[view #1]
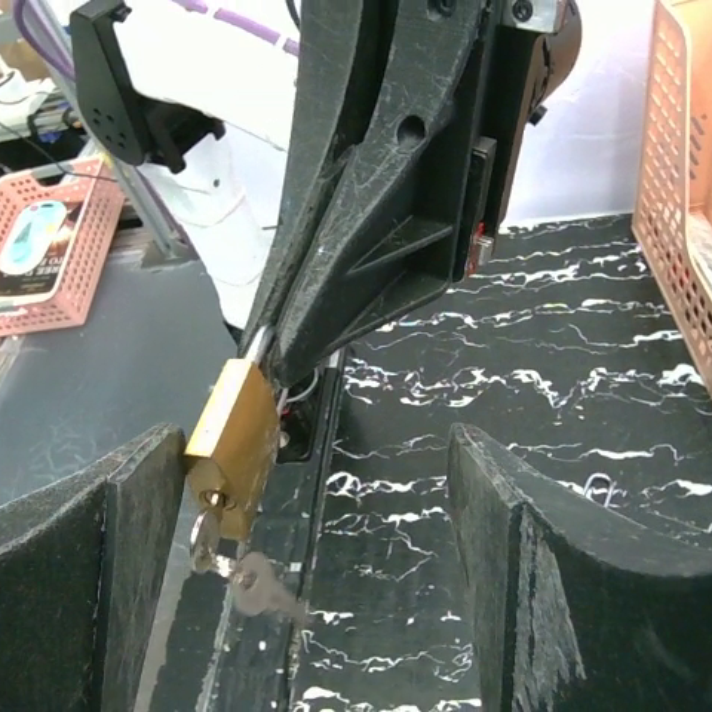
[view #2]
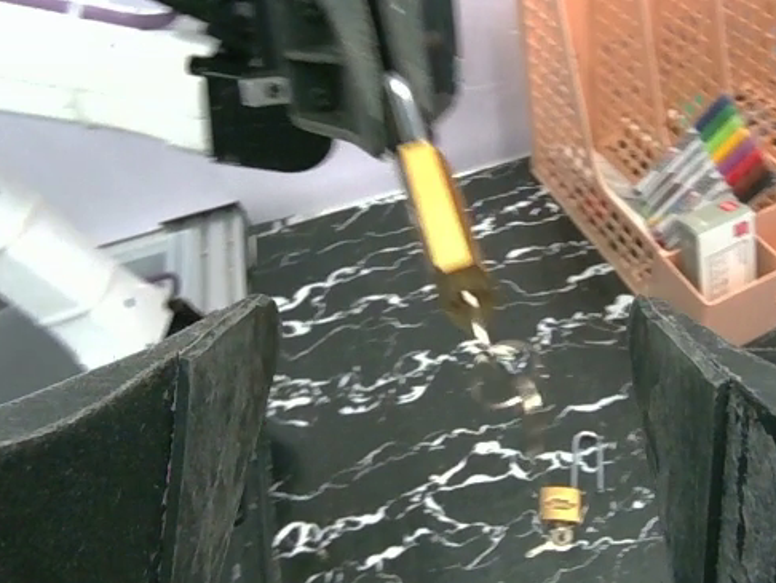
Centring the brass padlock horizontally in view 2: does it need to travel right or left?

left

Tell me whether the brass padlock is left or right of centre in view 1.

left

